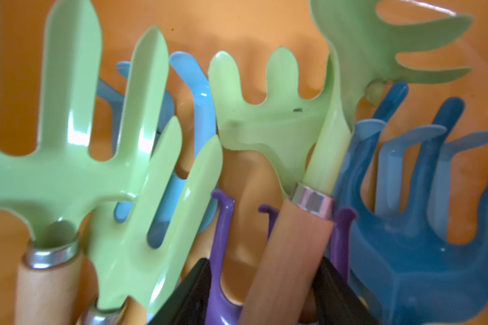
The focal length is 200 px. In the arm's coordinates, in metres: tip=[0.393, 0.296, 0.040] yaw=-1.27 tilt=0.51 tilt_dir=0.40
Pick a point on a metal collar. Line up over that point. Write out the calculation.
Metal collar: at (314, 200)
Going straight down, the gripper lands at: (265, 269)
Error right in the image ≈ 0.018 m
Error up in the image ≈ 0.034 m
Image right, in the arm's axes = (cos(yaw), sin(yaw)) = (cos(-1.27), sin(-1.27)) = (0.296, -0.955)
Image up, in the arm's axes = (-sin(yaw), cos(yaw)) = (0.955, 0.296)
Move = error right × image right + error up × image up = 0.018 × (0.296, -0.955) + 0.034 × (0.955, 0.296) = (0.038, -0.007) m
Target = tip + move = (0.393, 0.296) + (0.038, -0.007) = (0.431, 0.289) m
Distance to move = √(0.038² + (-0.007)²) = 0.039 m
Already lined up (within 0.02 m)? 0.039 ≥ 0.02, so no
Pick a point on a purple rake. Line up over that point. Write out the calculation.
Purple rake: at (216, 274)
Going straight down, the gripper lands at: (265, 269)
Error right in the image ≈ -0.025 m
Error up in the image ≈ -0.008 m
Image right, in the arm's axes = (cos(yaw), sin(yaw)) = (cos(-1.27), sin(-1.27)) = (0.296, -0.955)
Image up, in the arm's axes = (-sin(yaw), cos(yaw)) = (0.955, 0.296)
Move = error right × image right + error up × image up = -0.025 × (0.296, -0.955) + (-0.008) × (0.955, 0.296) = (-0.015, 0.022) m
Target = tip + move = (0.393, 0.296) + (-0.015, 0.022) = (0.378, 0.318) m
Distance to move = √((-0.015)² + 0.022²) = 0.027 m
Already lined up (within 0.02 m)? 0.027 ≥ 0.02, so no
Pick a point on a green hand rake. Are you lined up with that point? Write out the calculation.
Green hand rake: at (375, 36)
Going straight down, the gripper lands at: (265, 269)
Error right in the image ≈ 0.049 m
Error up in the image ≈ 0.099 m
Image right, in the arm's axes = (cos(yaw), sin(yaw)) = (cos(-1.27), sin(-1.27)) = (0.296, -0.955)
Image up, in the arm's axes = (-sin(yaw), cos(yaw)) = (0.955, 0.296)
Move = error right × image right + error up × image up = 0.049 × (0.296, -0.955) + 0.099 × (0.955, 0.296) = (0.109, -0.017) m
Target = tip + move = (0.393, 0.296) + (0.109, -0.017) = (0.502, 0.279) m
Distance to move = √(0.109² + (-0.017)²) = 0.110 m
Lined up (within 0.02 m)? 0.110 ≥ 0.02, so no
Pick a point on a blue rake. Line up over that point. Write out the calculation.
Blue rake: at (422, 270)
Going straight down, the gripper lands at: (265, 269)
Error right in the image ≈ 0.075 m
Error up in the image ≈ -0.001 m
Image right, in the arm's axes = (cos(yaw), sin(yaw)) = (cos(-1.27), sin(-1.27)) = (0.296, -0.955)
Image up, in the arm's axes = (-sin(yaw), cos(yaw)) = (0.955, 0.296)
Move = error right × image right + error up × image up = 0.075 × (0.296, -0.955) + (-0.001) × (0.955, 0.296) = (0.021, -0.072) m
Target = tip + move = (0.393, 0.296) + (0.021, -0.072) = (0.414, 0.224) m
Distance to move = √(0.021² + (-0.072)²) = 0.075 m
Already lined up (within 0.02 m)? 0.075 ≥ 0.02, so no
